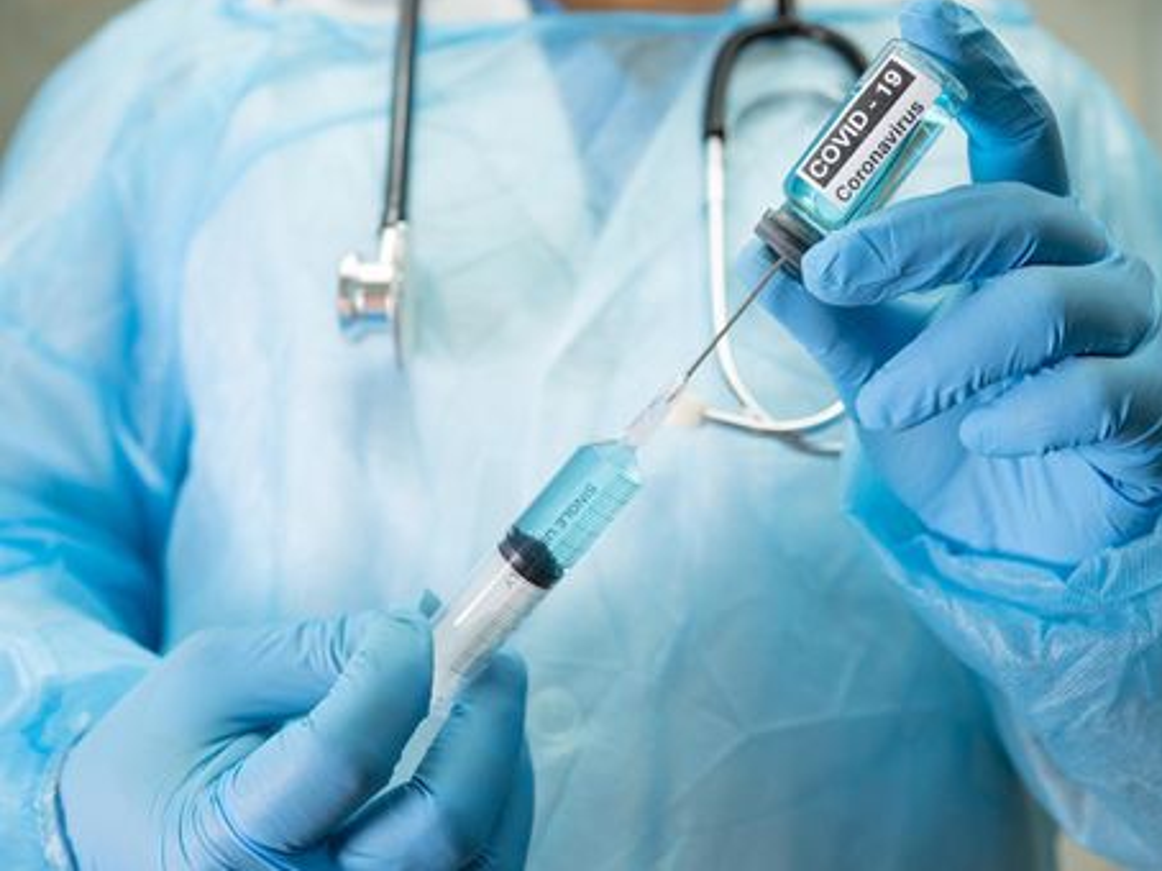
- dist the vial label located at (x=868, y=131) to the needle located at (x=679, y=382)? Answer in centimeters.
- roughly 8.2 cm
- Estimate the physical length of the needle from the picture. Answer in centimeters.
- roughly 5.2 cm
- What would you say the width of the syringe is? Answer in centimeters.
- roughly 1.5 cm
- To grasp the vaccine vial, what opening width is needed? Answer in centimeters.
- roughly 1.9 cm
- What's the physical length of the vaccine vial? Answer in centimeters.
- roughly 4.9 cm
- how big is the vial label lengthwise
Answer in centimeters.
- roughly 3.0 cm
